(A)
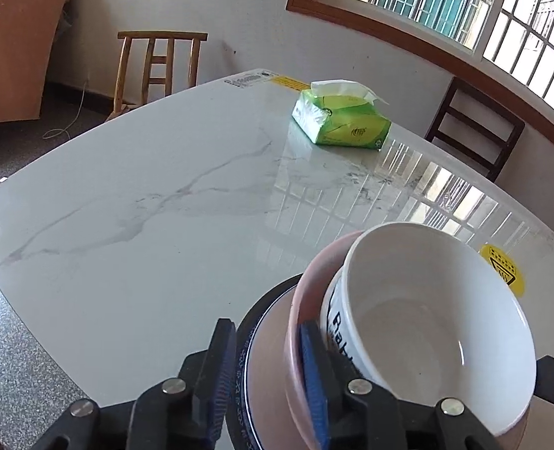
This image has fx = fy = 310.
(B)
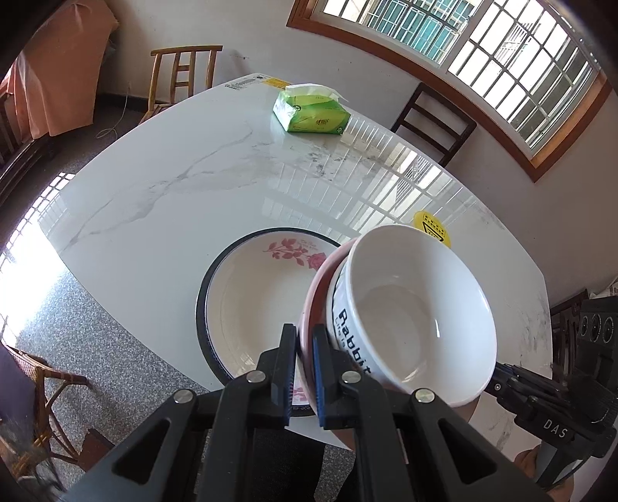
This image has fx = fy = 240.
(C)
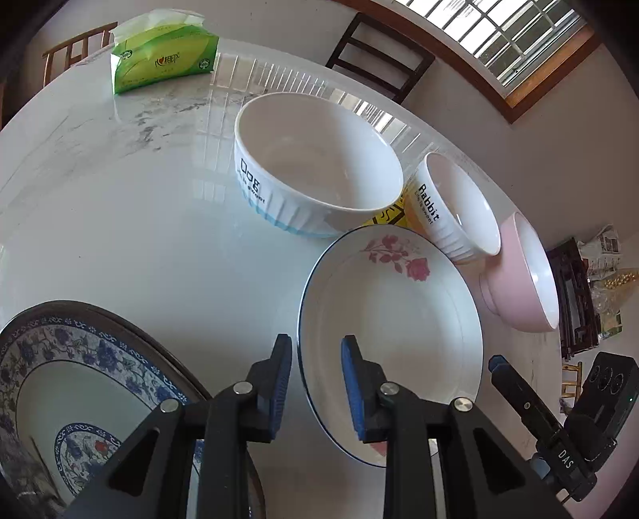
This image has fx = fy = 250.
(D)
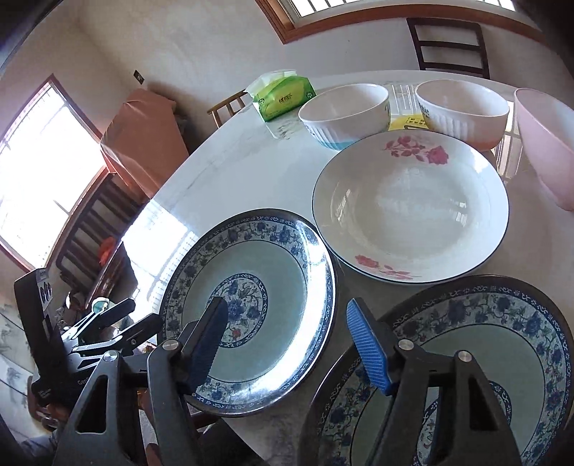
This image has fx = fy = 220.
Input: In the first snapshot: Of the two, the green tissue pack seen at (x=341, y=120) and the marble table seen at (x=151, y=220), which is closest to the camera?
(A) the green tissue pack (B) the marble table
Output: B
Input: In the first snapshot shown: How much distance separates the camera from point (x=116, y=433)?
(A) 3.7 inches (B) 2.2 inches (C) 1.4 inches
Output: B
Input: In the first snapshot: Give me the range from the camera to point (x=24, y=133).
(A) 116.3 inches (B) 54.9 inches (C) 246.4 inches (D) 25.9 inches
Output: B
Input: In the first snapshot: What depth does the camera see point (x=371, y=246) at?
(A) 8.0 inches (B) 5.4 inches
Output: B
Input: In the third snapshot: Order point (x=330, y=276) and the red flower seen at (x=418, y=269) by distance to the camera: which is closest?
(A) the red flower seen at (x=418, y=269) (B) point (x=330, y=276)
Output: B
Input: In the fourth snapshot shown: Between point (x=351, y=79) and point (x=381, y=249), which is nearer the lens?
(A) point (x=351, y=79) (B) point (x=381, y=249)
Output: B
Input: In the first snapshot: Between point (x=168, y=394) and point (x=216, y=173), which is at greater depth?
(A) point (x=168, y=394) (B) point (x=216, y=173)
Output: B
